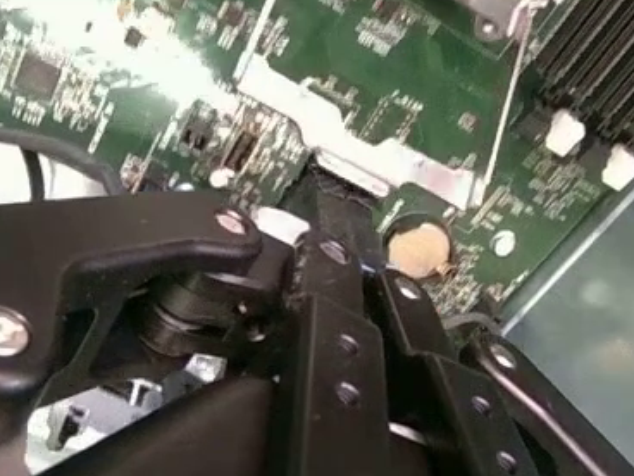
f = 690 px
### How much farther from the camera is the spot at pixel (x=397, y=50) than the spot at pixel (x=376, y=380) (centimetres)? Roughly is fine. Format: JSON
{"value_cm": 10}

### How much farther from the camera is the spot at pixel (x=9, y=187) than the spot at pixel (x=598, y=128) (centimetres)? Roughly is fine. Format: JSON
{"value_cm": 3}

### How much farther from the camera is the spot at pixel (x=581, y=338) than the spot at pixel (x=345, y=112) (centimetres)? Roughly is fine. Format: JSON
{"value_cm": 3}

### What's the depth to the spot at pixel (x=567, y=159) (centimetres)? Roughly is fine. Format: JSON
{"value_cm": 20}

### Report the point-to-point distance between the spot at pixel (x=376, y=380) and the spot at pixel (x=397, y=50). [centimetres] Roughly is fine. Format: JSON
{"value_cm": 12}

